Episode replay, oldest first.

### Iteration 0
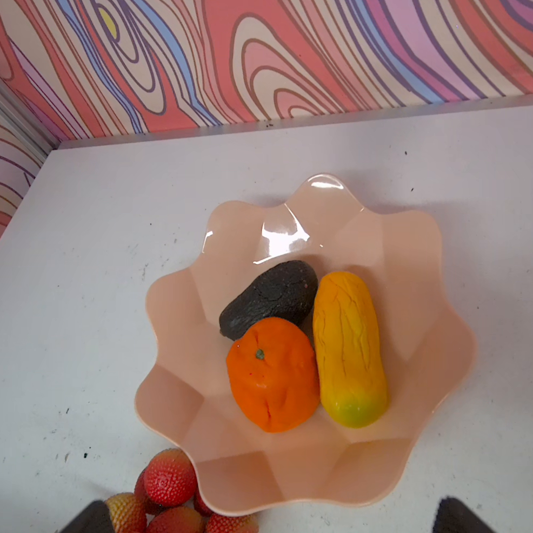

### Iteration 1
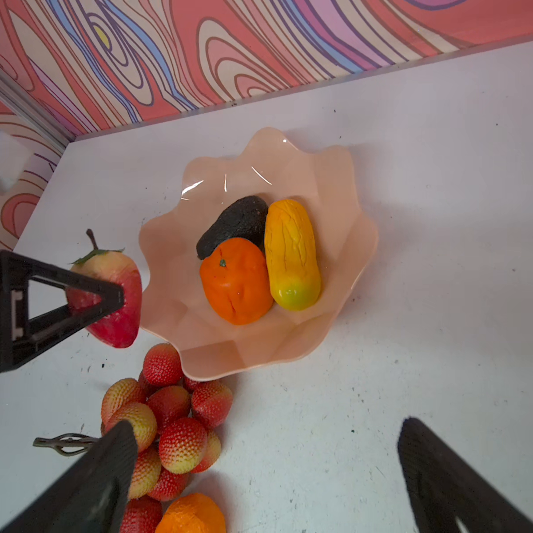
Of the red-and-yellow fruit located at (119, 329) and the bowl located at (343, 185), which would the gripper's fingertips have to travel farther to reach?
the bowl
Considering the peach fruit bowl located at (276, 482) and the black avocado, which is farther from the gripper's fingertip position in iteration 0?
the black avocado
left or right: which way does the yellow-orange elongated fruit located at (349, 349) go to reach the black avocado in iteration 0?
left
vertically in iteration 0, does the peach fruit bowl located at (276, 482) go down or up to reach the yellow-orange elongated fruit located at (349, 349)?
up
